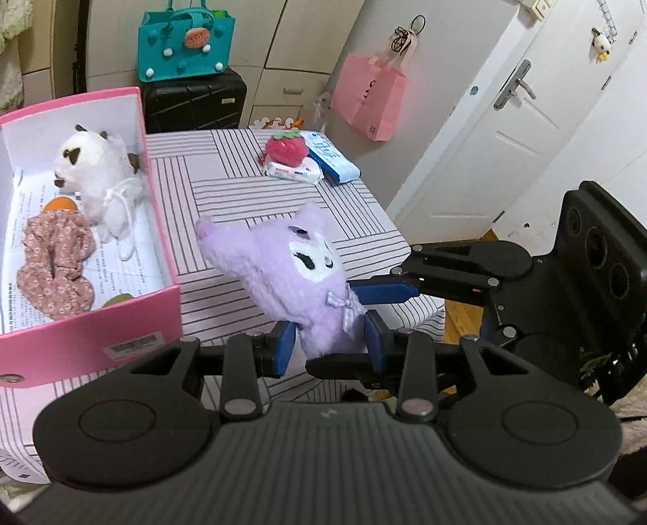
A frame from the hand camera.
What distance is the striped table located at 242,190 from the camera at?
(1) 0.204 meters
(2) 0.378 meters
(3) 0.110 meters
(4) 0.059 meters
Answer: (2) 0.378 meters
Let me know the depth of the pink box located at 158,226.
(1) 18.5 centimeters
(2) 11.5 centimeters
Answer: (1) 18.5 centimeters
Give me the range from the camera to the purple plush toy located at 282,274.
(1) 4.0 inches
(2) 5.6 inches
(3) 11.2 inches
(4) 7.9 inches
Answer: (2) 5.6 inches
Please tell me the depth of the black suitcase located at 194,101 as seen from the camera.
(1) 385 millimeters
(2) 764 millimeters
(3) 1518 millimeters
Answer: (2) 764 millimeters
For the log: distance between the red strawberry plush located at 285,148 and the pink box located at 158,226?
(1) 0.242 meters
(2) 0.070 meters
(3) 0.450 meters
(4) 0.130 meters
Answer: (1) 0.242 meters
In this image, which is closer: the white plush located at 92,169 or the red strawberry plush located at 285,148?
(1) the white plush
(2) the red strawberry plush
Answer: (1) the white plush
